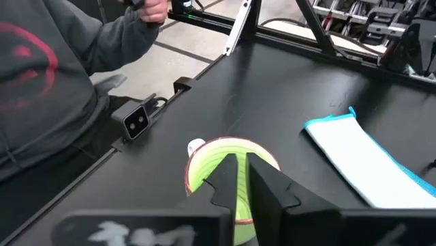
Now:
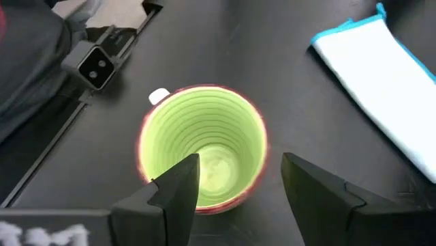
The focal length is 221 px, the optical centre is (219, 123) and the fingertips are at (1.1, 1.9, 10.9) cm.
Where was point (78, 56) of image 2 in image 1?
[126, 111]
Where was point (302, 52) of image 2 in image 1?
[297, 133]
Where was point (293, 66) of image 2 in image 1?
[290, 142]
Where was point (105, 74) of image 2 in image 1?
[140, 128]
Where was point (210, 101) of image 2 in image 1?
[237, 150]
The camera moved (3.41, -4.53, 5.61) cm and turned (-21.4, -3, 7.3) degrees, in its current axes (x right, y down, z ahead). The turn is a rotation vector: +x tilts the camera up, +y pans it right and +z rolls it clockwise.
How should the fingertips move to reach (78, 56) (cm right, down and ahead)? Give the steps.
Match in image 1: (126, 111)
Lens distortion: small
Without the rotation = (126, 111) rotated by (21.4, 3, -7.3) degrees = (126, 36)
Shift in x = 126 - 78 = 48 px
Pixels from centre = 126 - 219 = -93 px
Depth = (focal length · move right - pixels from centre · move ahead) / shift = (221 · 3.41 - (-93) · 5.61) / 48 = (753.61 - (-521.73)) / 48 = 1275.34 / 48 = 26.6 cm
Right of the camera ≈ -17.1 cm
Down from the camera ≈ -8.2 cm
From the fingertips = (right, down, depth) - fingertips = (-17.1, -8.2, 26.6) - (1.1, 1.9, 10.9) = (-18.2, -10.1, 15.7) cm
Between the fingers? no
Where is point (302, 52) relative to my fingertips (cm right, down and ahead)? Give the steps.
Match in image 1: (297, 133)
Lens distortion: small
Without the rotation = (297, 133) rotated by (21.4, 3, -7.3) degrees = (311, 35)
Shift in y = 35 - 52 = -17 px
Pixels from centre = 35 - 123 = -88 px
Depth = (focal length · move down - pixels from centre · move ahead) / shift = (221 · (-4.53) - (-88) · 5.61) / (-17) = (-1001.13 - (-493.68)) / (-17) = -507.45 / (-17) = 29.8 cm
Right of the camera ≈ 11.3 cm
Down from the camera ≈ -9.7 cm
From the fingertips = (right, down, depth) - fingertips = (11.3, -9.7, 29.8) - (1.1, 1.9, 10.9) = (10.2, -11.6, 18.9) cm
Between the fingers? no
